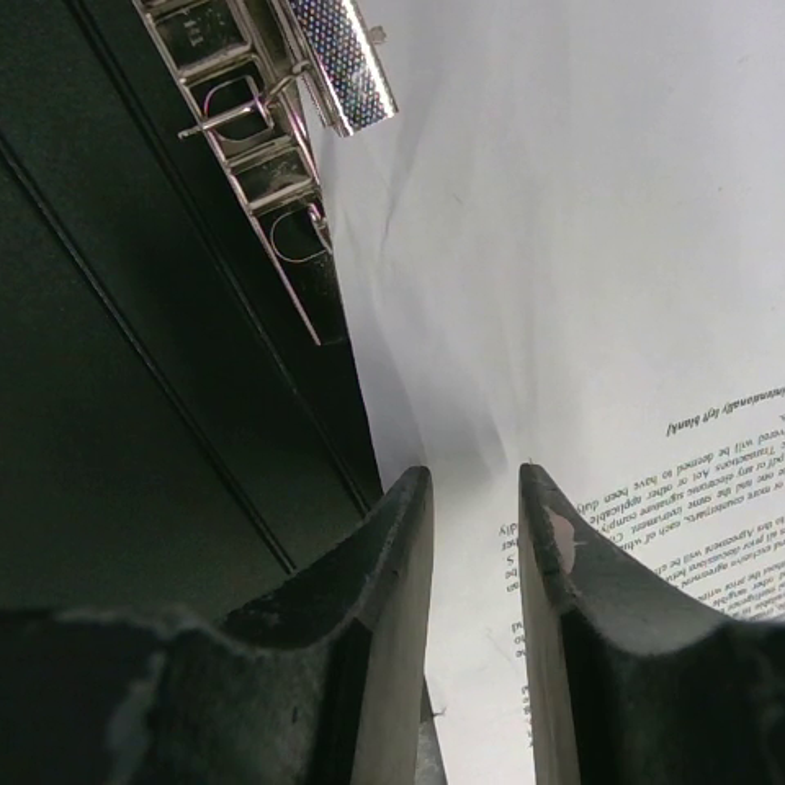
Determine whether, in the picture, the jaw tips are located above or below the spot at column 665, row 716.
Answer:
above
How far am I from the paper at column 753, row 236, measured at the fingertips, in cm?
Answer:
8.6 cm
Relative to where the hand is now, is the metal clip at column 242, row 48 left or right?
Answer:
left
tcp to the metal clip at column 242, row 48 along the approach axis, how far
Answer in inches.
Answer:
1.3 in
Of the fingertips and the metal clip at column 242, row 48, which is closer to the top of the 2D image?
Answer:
the metal clip at column 242, row 48
